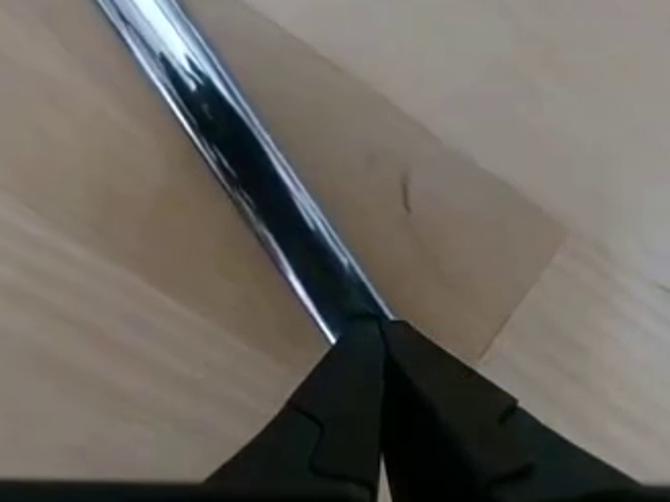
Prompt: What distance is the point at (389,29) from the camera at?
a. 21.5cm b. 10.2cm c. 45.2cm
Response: b

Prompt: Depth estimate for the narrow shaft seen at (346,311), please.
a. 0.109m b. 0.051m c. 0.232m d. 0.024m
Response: a

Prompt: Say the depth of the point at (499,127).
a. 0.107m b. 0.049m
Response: a

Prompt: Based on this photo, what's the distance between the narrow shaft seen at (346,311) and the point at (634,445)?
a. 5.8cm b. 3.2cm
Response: a

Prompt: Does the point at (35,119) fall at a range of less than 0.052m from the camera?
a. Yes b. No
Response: b

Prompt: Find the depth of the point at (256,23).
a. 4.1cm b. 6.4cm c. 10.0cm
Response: c

